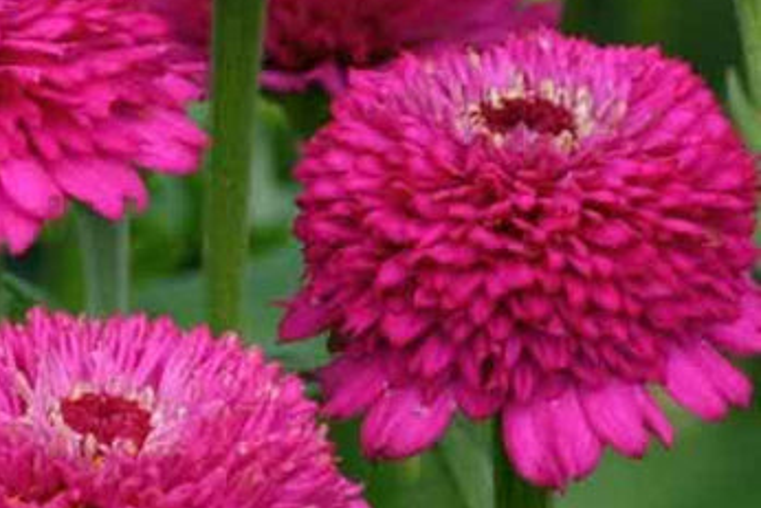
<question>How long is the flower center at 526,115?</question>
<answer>1.2 centimeters</answer>
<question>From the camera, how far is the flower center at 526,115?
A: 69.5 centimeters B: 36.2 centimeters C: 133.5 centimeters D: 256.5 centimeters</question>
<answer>A: 69.5 centimeters</answer>
